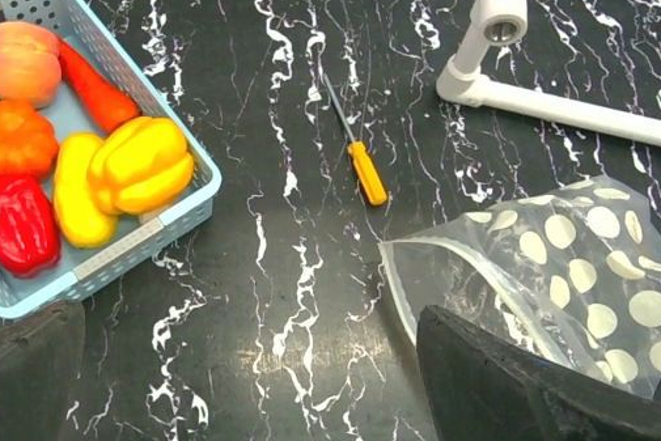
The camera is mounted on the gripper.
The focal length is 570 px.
<question>How far is the orange-handled screwdriver seen at (361, 160) located from the yellow pepper seen at (142, 166)?</question>
<answer>Looks like 8.9 inches.</answer>
<question>What's the minimum gripper opening that fits around the yellow pepper seen at (142, 166)?</question>
<answer>Looks like 3.3 inches.</answer>
<question>Give me the range from the camera to the yellow pepper seen at (142, 166).</question>
<answer>17.6 inches, roughly.</answer>
